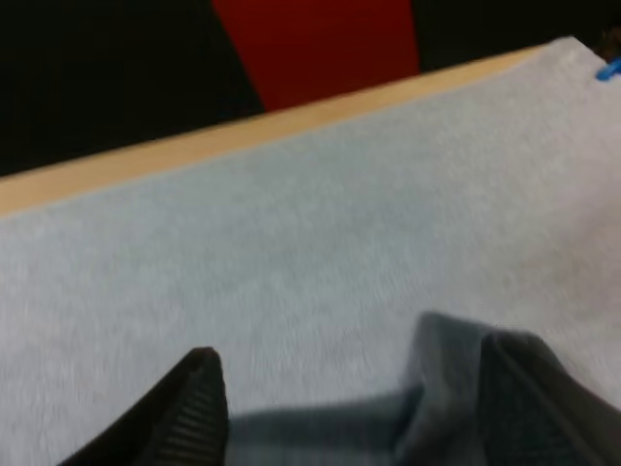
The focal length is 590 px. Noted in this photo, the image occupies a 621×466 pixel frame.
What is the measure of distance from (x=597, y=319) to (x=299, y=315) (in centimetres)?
22.3

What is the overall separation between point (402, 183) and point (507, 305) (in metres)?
0.126

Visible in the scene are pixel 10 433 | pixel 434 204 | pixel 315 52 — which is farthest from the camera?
pixel 315 52

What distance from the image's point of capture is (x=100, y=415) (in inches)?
14.34

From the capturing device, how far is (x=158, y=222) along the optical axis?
43.3cm

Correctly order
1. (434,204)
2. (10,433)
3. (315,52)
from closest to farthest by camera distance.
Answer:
(10,433) < (434,204) < (315,52)

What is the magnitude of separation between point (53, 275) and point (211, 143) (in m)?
0.156

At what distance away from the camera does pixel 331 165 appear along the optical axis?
480 mm

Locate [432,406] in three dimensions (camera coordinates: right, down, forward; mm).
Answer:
(74, 109, 396)

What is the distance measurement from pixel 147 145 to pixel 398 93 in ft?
0.726

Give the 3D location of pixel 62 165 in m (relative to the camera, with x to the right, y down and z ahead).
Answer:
(-0.195, -0.058, 0.447)

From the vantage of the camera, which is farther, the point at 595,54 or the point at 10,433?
the point at 595,54

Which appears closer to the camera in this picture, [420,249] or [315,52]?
[420,249]

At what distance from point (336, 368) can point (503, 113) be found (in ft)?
0.937

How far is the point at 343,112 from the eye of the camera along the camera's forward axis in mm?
512

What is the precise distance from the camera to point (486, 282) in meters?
0.447

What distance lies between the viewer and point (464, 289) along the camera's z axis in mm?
441

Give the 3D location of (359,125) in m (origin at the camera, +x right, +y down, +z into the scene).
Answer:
(0.032, -0.100, 0.504)

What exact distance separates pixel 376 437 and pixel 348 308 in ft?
0.294

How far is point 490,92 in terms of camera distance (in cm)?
54.3

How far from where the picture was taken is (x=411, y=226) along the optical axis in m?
0.462

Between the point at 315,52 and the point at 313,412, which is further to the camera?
the point at 315,52

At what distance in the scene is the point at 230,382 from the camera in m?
0.385
